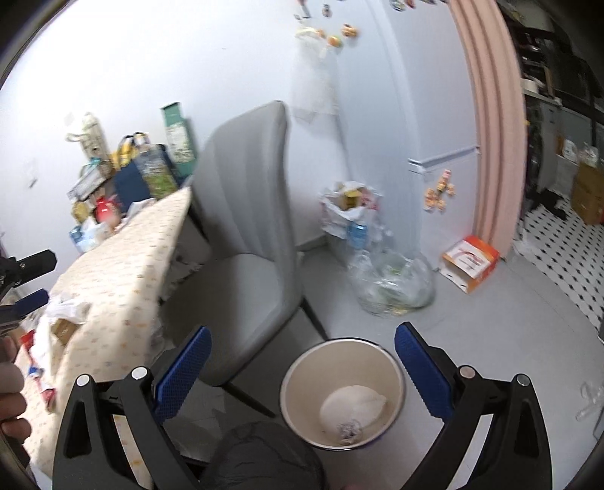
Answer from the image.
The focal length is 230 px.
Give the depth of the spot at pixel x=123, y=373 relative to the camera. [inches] Close to 6.7 in.
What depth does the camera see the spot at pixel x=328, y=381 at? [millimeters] Roughly 531 mm.
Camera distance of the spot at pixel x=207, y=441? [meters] The depth is 0.663 m.
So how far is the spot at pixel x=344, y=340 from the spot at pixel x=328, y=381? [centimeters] Around 15.7 cm.
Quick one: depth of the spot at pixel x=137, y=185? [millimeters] It's 632 mm away.
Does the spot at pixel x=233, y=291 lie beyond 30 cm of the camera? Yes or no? yes
